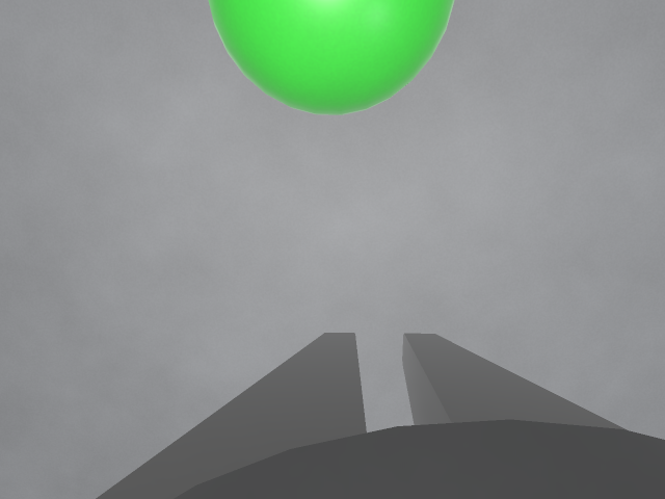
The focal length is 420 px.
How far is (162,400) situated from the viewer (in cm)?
18.8

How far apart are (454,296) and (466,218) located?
33 mm

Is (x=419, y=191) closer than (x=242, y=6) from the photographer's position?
No

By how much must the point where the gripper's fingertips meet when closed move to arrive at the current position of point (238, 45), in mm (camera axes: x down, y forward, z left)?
(-76, -9, 36)

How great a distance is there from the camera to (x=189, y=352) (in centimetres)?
18.1

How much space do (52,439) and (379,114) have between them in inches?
8.17

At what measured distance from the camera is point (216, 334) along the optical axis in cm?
17.9

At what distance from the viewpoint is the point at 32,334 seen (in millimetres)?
181

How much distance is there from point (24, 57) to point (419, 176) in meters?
0.152

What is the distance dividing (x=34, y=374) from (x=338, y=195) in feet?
0.518

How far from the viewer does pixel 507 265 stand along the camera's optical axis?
0.547ft

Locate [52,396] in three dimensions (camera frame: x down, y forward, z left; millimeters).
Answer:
(67, 189, 127)

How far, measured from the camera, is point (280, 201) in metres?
0.163

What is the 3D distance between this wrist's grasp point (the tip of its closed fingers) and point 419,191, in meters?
0.072

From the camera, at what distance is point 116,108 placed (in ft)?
0.512

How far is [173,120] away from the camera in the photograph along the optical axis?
15.7cm

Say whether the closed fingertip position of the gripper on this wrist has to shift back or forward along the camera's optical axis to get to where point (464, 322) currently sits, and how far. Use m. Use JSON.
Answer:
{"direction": "forward", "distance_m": 0.062}

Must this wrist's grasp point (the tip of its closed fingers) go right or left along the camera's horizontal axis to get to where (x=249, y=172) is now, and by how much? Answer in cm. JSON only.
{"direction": "left", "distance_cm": 4.4}

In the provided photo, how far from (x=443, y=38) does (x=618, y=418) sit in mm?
175

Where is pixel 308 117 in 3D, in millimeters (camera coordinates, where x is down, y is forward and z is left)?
(-49, 155, 9)

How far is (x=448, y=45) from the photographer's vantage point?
147 millimetres

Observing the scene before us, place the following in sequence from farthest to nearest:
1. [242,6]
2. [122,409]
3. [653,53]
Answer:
1. [122,409]
2. [653,53]
3. [242,6]

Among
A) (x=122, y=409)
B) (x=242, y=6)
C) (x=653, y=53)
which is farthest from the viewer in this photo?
(x=122, y=409)

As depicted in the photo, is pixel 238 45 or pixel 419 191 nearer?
pixel 238 45

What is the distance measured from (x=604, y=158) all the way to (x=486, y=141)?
0.145 feet

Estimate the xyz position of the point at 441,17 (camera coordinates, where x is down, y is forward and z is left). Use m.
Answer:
(-0.057, 0.102, -0.026)
